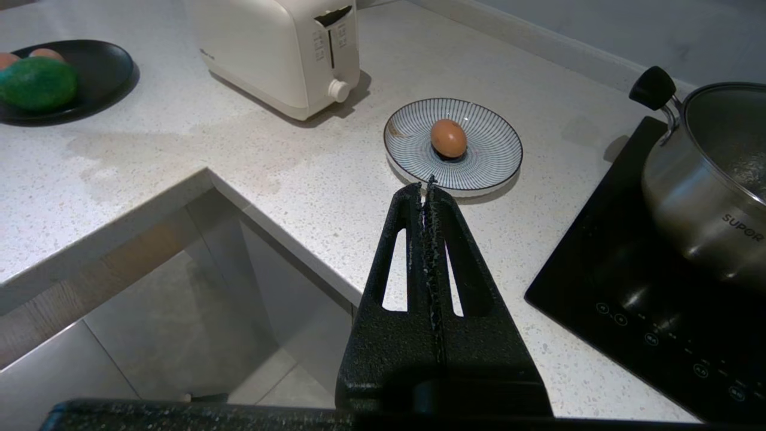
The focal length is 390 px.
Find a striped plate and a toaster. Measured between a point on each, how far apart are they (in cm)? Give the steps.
Striped plate: pixel (474, 175), depth: about 49.9 cm
Toaster: pixel (277, 43), depth: about 45.0 cm
Offset in the image plane: about 28.3 cm
Depth offset = 49.9 - 45.0 = 4.9 cm
Distance = sqrt(offset in the image plane^2 + depth offset^2) = sqrt(28.3^2 + 4.9^2) = 28.7 cm
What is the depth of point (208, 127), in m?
0.532
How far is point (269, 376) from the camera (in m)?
1.223
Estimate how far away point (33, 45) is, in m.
0.631
